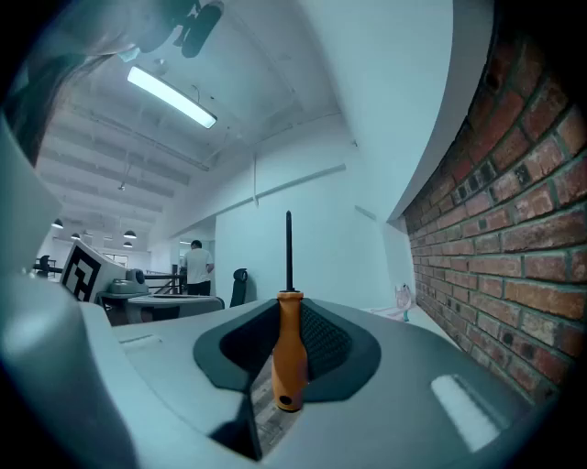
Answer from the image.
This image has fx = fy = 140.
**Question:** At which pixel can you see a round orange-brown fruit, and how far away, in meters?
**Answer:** Not found.

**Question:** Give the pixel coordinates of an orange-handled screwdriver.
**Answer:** (x=291, y=358)

